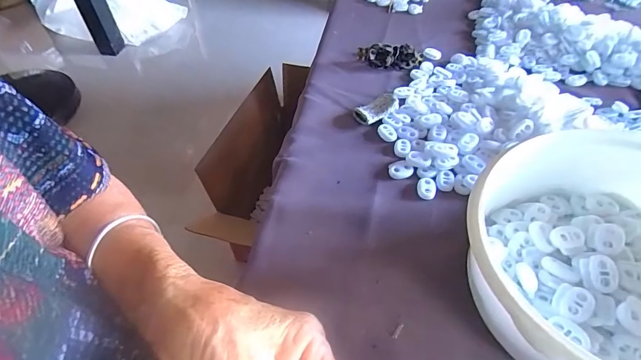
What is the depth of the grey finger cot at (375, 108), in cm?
38.5
